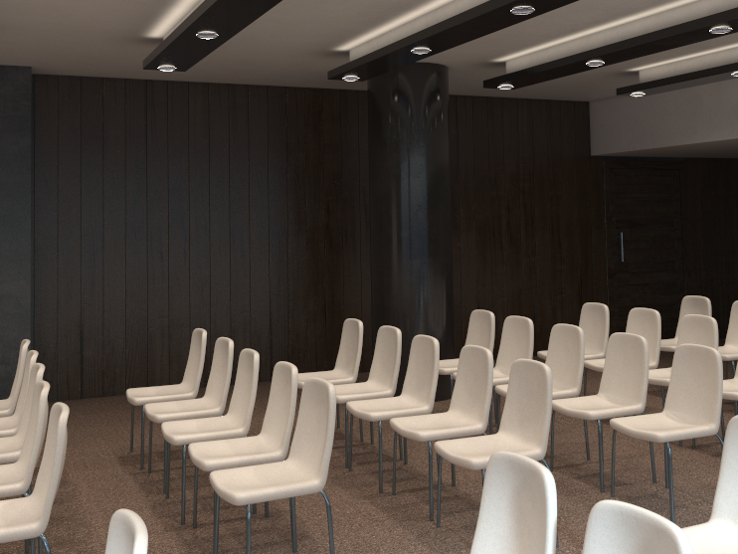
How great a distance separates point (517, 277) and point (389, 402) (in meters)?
5.05

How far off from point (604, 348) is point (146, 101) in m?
5.02

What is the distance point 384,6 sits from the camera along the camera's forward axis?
586 cm

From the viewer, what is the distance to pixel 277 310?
30.8ft

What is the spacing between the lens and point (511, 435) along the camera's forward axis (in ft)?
16.2

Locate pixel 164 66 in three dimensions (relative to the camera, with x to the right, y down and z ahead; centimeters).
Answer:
(-161, -166, 672)

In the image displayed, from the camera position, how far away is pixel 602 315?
793cm

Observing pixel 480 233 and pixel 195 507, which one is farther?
pixel 480 233

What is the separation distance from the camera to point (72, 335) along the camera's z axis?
853cm

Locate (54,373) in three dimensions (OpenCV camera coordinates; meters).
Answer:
(-3.02, 0.91, 8.50)

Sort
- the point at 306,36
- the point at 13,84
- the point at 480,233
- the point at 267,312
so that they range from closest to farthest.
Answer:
1. the point at 306,36
2. the point at 13,84
3. the point at 267,312
4. the point at 480,233

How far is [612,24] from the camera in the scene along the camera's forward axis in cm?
655

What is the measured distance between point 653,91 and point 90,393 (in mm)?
6306

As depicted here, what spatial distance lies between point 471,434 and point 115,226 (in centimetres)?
487

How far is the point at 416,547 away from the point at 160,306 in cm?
495

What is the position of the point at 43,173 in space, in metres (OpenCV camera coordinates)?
(-3.15, -1.00, 8.33)

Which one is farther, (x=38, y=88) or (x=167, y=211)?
(x=167, y=211)

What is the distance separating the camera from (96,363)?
8656mm

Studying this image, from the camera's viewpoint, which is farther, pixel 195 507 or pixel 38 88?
pixel 38 88

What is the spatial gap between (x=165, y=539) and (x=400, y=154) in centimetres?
433

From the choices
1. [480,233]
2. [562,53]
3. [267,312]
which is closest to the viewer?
[562,53]

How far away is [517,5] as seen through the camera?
196 inches

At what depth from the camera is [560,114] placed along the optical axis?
1082 cm
